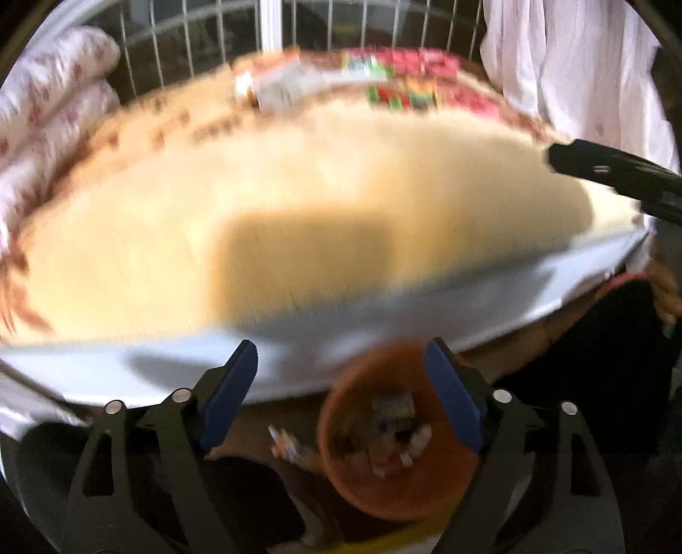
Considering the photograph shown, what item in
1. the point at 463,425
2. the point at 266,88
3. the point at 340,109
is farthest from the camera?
the point at 340,109

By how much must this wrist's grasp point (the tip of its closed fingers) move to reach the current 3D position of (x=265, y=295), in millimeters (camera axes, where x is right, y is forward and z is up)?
(-40, 1, 26)

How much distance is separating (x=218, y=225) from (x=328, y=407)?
250 mm

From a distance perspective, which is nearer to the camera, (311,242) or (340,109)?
(311,242)

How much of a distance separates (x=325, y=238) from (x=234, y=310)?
62 mm

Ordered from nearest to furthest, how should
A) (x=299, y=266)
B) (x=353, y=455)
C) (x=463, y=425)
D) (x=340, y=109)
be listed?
(x=463, y=425) → (x=299, y=266) → (x=340, y=109) → (x=353, y=455)

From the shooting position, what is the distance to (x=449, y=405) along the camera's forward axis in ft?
0.27

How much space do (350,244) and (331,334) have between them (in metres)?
0.17

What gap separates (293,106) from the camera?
0.27 meters

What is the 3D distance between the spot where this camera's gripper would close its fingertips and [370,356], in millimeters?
213

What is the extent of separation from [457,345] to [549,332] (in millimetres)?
426

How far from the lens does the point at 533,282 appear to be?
0.35 meters

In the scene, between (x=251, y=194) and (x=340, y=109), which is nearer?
(x=251, y=194)

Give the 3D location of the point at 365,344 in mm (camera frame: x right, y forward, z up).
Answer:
(31, 342, -90)

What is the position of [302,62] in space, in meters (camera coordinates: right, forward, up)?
(-0.098, 0.472, 0.520)

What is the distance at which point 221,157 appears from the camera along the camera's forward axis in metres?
0.16

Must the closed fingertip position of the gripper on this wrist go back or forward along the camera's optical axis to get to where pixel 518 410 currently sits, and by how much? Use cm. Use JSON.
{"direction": "back", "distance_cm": 6.8}

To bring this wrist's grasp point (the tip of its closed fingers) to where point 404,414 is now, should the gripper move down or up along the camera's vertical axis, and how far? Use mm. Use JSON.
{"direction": "down", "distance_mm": 226}

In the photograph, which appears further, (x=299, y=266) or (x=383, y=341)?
(x=383, y=341)

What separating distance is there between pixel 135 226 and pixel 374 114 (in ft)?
0.94

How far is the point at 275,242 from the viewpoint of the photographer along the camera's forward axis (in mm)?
130

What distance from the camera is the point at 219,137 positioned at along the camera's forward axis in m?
0.21

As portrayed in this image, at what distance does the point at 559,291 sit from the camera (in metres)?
0.49

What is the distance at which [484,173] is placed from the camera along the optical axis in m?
0.16

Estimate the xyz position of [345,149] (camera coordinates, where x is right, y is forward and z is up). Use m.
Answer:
(0.002, 0.161, 0.085)

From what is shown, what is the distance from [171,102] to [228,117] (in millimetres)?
231

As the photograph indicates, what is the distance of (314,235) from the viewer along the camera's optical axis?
0.437ft
